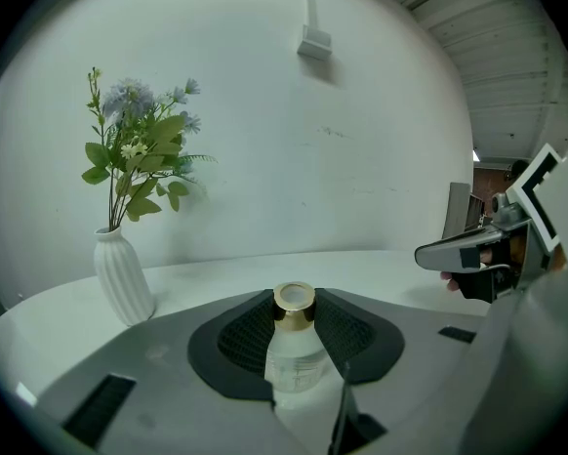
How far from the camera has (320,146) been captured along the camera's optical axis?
317mm

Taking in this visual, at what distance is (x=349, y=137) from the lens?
33.0 centimetres

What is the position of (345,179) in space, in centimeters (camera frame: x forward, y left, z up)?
(35.7, -16.3, 12.7)

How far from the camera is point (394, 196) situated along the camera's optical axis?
42.4 centimetres

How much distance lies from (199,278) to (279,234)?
0.19m

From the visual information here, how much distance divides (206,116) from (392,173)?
1.794 feet

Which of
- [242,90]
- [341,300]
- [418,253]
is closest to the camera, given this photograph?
[341,300]

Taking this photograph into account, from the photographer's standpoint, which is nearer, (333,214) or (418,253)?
(418,253)

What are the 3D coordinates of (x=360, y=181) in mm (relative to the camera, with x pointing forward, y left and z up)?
(371, -214, 129)

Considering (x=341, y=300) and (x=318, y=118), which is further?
(x=318, y=118)

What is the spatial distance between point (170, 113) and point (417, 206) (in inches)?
30.89

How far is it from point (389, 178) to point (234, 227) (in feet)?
1.60

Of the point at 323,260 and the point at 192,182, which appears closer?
the point at 192,182

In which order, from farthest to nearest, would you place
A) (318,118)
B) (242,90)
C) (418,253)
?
(318,118), (242,90), (418,253)

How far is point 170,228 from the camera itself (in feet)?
0.90

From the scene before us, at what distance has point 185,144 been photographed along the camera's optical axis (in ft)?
0.79

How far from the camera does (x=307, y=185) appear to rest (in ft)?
1.09

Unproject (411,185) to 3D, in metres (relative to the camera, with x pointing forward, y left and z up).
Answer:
(0.439, -0.485, 0.157)

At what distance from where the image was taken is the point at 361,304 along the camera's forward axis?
71mm

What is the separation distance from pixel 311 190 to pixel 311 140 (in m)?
0.12

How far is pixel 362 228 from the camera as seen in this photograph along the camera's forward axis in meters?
0.41

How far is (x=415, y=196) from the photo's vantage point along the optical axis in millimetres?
462

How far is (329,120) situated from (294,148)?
0.414 feet
